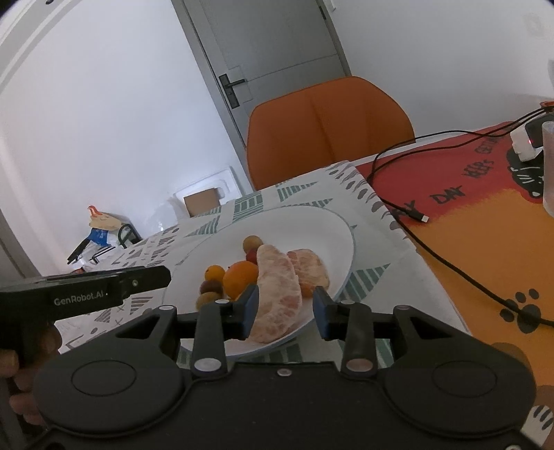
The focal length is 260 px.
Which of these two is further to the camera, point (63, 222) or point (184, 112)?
point (63, 222)

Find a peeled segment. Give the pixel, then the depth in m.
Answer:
(278, 297), 0.200 m

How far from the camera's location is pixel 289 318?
0.192 meters

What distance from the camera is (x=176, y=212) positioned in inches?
64.65

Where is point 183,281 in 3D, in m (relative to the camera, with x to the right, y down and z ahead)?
(-0.118, 0.060, 0.283)

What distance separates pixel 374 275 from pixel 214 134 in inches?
63.01

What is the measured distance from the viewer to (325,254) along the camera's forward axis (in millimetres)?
259

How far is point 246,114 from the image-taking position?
1524 mm

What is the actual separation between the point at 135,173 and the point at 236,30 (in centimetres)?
121.0

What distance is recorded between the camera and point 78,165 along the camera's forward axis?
1.532 m

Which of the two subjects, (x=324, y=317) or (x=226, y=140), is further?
(x=226, y=140)

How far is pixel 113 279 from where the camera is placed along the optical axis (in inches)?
5.24

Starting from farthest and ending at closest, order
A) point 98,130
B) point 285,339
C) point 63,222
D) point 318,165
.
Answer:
point 63,222
point 98,130
point 318,165
point 285,339

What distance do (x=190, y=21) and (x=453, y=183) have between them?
68.24 inches

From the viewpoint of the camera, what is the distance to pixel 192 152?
1618 millimetres

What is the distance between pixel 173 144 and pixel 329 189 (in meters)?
1.518

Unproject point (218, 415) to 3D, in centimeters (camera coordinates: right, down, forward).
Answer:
(-1.3, 3.7, 4.0)

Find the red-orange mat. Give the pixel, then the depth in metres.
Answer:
(485,193), 0.265 metres

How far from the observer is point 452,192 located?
11.65 inches
